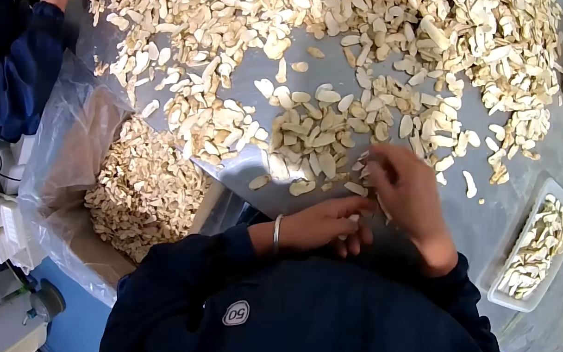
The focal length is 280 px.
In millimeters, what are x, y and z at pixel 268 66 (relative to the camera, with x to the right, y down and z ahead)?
(-20, -160, 395)

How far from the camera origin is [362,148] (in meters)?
0.40

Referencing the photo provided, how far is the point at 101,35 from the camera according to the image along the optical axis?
408 millimetres

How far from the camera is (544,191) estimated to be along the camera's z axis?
390 mm

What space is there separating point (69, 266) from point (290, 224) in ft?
2.01

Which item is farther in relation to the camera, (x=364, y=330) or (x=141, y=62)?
(x=141, y=62)

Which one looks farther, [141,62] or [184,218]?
[184,218]

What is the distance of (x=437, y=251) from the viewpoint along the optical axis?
30.7 cm

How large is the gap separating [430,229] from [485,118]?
0.24 metres

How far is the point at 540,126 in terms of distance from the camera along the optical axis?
1.212 ft

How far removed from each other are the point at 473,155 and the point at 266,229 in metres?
0.35

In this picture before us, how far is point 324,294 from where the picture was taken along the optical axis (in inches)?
9.80

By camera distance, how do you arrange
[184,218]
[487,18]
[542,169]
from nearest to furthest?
[487,18] → [542,169] → [184,218]

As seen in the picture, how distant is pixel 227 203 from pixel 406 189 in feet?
1.14

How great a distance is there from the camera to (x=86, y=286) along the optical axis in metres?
0.53

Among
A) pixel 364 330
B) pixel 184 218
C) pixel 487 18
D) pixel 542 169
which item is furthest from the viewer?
pixel 184 218

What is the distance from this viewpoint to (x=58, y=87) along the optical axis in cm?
48.3

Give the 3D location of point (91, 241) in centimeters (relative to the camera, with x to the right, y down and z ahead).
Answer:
(-55.2, 20.5, 67.4)

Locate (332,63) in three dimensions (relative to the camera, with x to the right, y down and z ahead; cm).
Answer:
(7.5, -16.6, 39.1)

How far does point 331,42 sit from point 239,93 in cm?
15.8

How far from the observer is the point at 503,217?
0.41m

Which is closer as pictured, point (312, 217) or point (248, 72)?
point (312, 217)

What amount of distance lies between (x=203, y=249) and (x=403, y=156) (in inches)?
11.36
